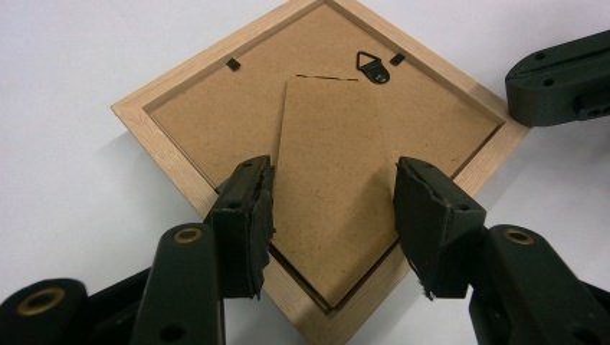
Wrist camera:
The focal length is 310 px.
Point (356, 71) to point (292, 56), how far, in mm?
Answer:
~29 millimetres
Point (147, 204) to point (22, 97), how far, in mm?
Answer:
~96 millimetres
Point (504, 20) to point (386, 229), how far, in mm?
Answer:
~181 millimetres
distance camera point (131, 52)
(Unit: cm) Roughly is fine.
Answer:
~17 centimetres
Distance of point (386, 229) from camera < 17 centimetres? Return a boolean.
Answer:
True
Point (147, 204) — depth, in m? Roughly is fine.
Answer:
~0.14 metres
